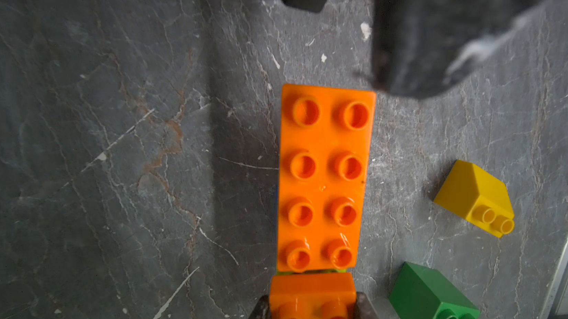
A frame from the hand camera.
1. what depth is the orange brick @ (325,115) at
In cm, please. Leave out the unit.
7.2
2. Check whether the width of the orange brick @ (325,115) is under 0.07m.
yes
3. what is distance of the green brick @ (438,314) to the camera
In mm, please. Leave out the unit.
135
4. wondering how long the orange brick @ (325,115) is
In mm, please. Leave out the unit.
58
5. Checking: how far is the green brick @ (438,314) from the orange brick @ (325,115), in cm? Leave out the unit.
13.2
